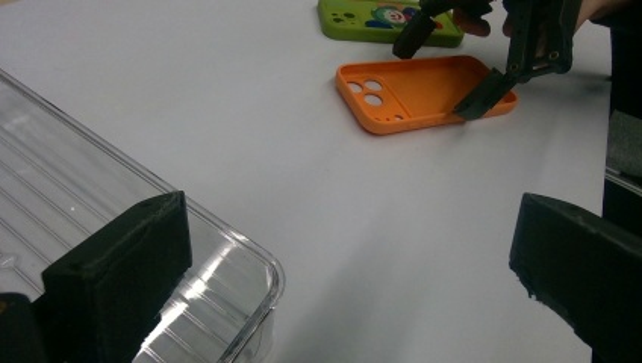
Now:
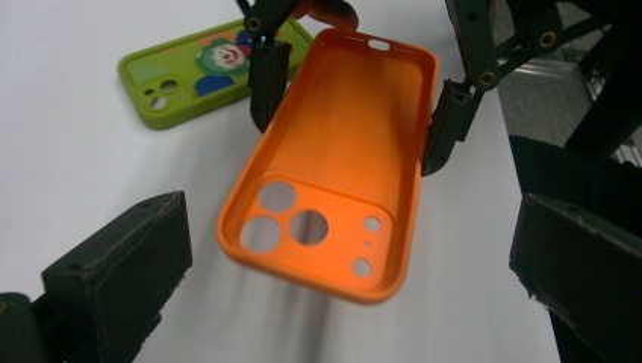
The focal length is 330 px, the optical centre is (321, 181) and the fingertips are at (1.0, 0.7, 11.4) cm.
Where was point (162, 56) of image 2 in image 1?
[350, 2]
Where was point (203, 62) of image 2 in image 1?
[376, 13]
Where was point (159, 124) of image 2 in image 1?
[333, 34]
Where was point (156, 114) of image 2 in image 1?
[334, 24]
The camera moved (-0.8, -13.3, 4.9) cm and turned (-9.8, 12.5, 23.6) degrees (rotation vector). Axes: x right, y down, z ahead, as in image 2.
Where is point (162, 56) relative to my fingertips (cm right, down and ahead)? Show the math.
Match in image 1: (350, 2)
Lens distortion: small
With the camera's turn undone = (350, 2) rotated by (9.8, -12.5, -23.6) degrees = (180, -65)
Parallax in y = -65 - 56 = -121 px
Pixels from centre = -65 - 181 = -246 px
Depth = (focal length * move down - pixels from centre * move ahead) / parallax = (330 * (-13.3) - (-246) * 4.9) / (-121) = (-4389 - (-1205.4)) / (-121) = -3183.6 / (-121) = 26.3 cm
Right of the camera = (x - centre x) * depth / focal length = (162 - 321) * 26.3 / 330 = -12.7 cm
Down from the camera = (y - centre y) * depth / focal length = (56 - 181) * 26.3 / 330 = -10.0 cm
Offset = (right, down, depth) - fingertips = (-12.7, -10.0, 26.3) - (1.0, 0.7, 11.4) = (-13.7, -10.7, 14.9) cm
Between the fingers? no
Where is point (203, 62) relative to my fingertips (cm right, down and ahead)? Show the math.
Match in image 1: (376, 13)
Lens distortion: small
With the camera's turn undone = (376, 13) rotated by (9.8, -12.5, -23.6) degrees = (214, -61)
Parallax in y = -61 - 62 = -123 px
Pixels from centre = -61 - 181 = -242 px
Depth = (focal length * move down - pixels from centre * move ahead) / parallax = (330 * (-13.3) - (-242) * 4.9) / (-123) = (-4389 - (-1185.8)) / (-123) = -3203.2 / (-123) = 26.0 cm
Right of the camera = (x - centre x) * depth / focal length = (203 - 321) * 26.0 / 330 = -9.3 cm
Down from the camera = (y - centre y) * depth / focal length = (62 - 181) * 26.0 / 330 = -9.4 cm
Offset = (right, down, depth) - fingertips = (-9.3, -9.4, 26.0) - (1.0, 0.7, 11.4) = (-10.3, -10.1, 14.6) cm
Between the fingers? no
